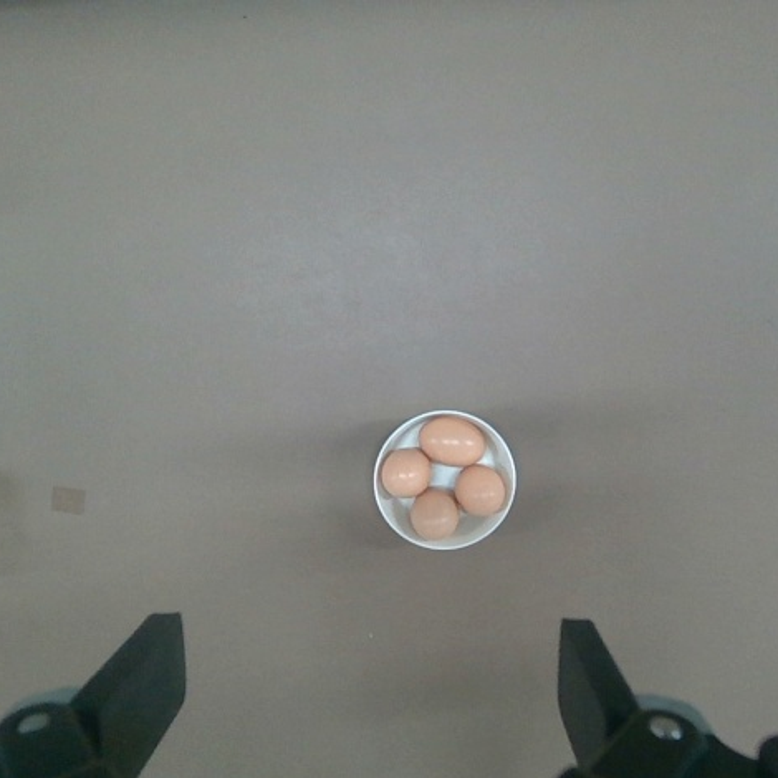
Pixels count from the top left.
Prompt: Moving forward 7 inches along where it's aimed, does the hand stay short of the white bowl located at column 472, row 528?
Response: Yes.

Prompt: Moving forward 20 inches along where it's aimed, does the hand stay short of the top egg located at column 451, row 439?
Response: No.

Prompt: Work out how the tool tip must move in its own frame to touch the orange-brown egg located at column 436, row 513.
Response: 1.1 inches to the right, 3.1 inches down, 14.4 inches forward.

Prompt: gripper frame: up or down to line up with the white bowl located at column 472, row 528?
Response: Down.

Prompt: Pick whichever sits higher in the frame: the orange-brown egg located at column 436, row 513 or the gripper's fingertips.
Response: The orange-brown egg located at column 436, row 513.

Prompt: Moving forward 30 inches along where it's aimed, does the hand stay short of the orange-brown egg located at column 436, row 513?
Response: No.

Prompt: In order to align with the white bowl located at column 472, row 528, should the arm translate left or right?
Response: right

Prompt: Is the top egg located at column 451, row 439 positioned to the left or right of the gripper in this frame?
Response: right

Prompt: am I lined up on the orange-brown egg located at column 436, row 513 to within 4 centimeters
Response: No.

